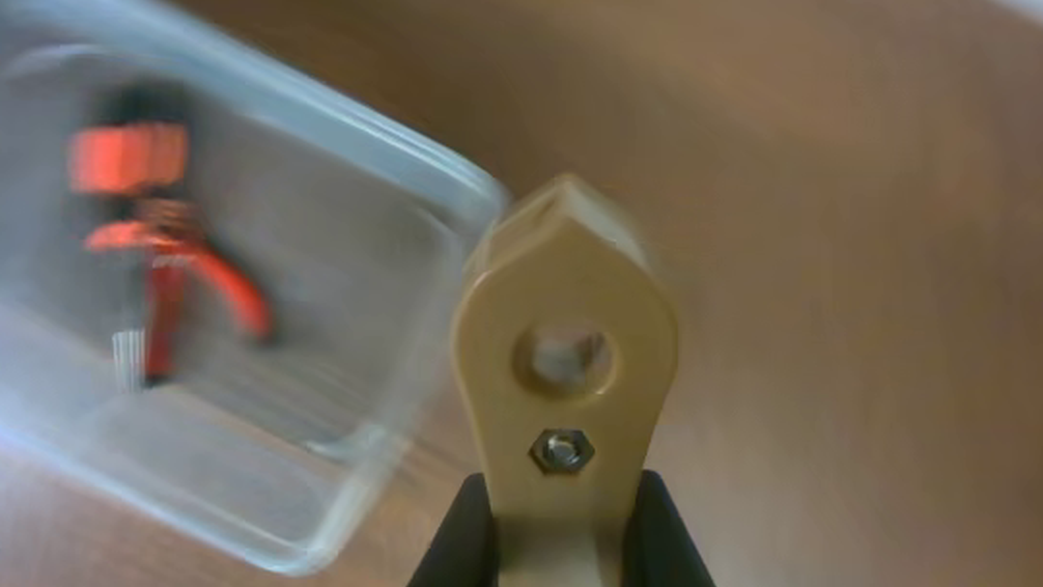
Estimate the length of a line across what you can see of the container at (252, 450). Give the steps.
Physical size ≈ 25.7 cm
Opposite edges: (50, 461), (241, 47)
Size in the image = √((241 − 50)² + (461 − 47)²) = 456 px
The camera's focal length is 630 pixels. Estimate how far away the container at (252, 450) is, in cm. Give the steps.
Depth = focal length × physical size / size in the image = 630 × 25.7 / 456 = 35.5 cm
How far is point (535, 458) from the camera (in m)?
0.08
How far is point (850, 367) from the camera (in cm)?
35.4
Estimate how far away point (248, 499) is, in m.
0.34
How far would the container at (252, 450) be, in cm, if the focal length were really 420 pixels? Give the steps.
Depth = focal length × physical size / size in the image = 420 × 25.7 / 456 = 23.7 cm
